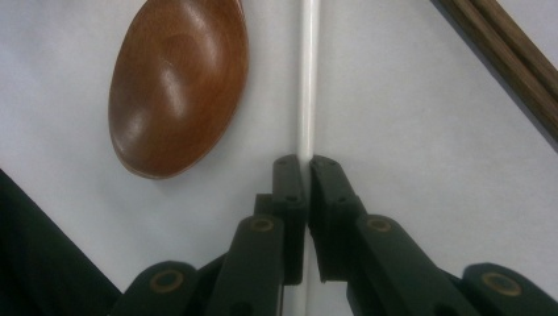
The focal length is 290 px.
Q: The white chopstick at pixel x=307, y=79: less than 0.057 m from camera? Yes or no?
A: no
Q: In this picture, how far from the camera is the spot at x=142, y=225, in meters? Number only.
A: 0.115
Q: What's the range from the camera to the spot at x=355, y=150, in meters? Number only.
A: 0.108
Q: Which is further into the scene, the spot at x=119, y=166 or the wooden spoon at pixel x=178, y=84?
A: spot at x=119, y=166
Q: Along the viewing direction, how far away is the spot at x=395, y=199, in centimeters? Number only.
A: 11.0
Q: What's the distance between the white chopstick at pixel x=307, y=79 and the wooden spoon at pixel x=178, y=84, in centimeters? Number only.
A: 4.4
